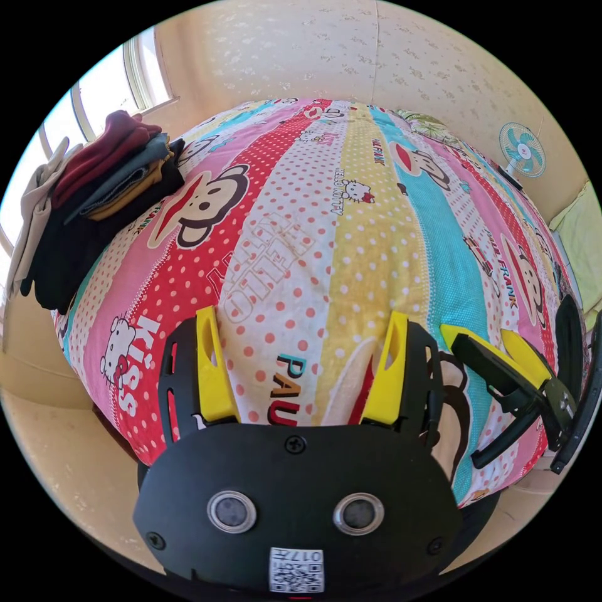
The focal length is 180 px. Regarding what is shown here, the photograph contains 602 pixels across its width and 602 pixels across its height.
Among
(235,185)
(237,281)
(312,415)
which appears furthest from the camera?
(235,185)

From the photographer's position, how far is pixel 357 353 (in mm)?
130

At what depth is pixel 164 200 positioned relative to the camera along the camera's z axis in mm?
241

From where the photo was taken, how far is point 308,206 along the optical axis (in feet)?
0.634

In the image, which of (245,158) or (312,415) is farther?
(245,158)

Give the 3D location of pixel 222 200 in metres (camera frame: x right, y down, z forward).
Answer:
(-0.118, -0.155, 0.213)

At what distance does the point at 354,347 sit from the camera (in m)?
0.132

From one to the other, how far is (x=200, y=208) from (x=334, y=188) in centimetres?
19.7

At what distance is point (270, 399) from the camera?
4.71 inches

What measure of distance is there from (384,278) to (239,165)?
0.320m

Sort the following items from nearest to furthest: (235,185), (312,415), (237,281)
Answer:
(312,415)
(237,281)
(235,185)

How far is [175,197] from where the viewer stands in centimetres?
24.0

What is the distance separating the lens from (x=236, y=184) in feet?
0.746

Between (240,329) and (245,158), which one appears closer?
(240,329)

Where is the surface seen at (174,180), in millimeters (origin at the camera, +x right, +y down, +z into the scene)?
(-254, -249, 234)

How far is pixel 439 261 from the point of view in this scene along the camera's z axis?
162 mm

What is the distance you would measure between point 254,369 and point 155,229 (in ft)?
0.907

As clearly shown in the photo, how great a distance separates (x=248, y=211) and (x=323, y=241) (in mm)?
108

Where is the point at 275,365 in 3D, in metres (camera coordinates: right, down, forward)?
(-0.022, 0.043, 0.129)

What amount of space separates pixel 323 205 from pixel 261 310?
0.148 m

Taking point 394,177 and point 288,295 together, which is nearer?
point 288,295

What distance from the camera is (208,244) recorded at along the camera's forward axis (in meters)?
0.182

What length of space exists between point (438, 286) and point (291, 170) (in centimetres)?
26.3
